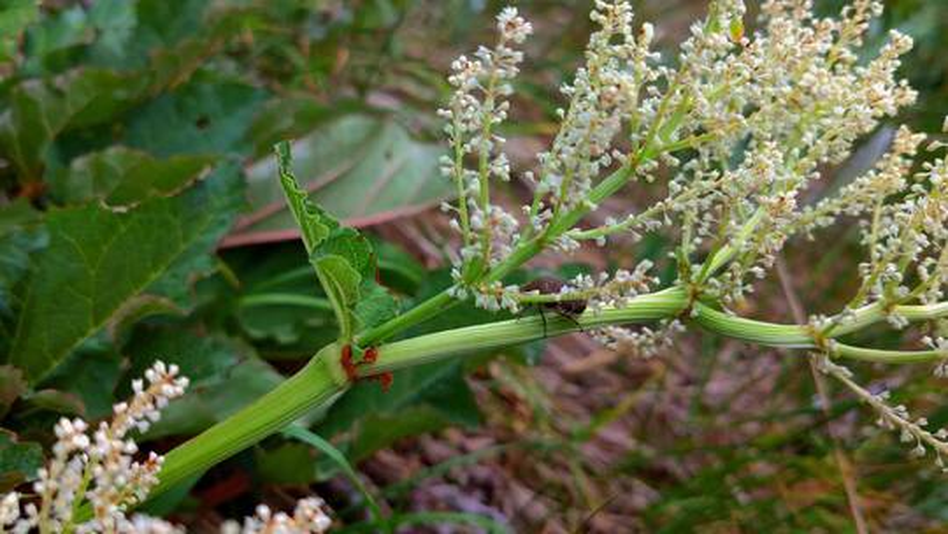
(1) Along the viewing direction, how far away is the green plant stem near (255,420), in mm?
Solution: 326 mm.
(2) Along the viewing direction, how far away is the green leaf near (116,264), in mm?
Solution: 416 mm.
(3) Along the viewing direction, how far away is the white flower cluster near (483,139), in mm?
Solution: 312 mm.
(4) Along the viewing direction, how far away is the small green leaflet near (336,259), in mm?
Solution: 310 mm.
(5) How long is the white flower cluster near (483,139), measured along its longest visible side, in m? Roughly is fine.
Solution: 0.05 m.
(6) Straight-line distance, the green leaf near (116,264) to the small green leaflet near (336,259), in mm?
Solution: 122 mm.
